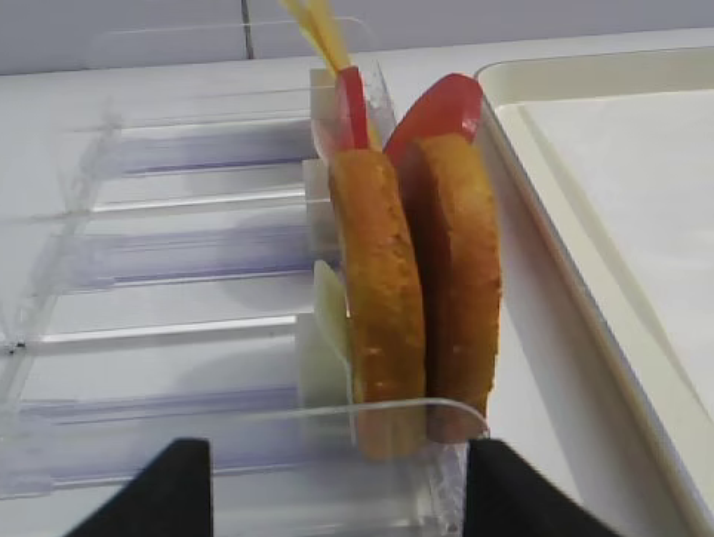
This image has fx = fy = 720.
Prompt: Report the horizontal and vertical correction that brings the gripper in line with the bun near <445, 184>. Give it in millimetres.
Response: 31 mm right / 31 mm up

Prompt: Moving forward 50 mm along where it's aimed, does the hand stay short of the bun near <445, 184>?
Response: yes

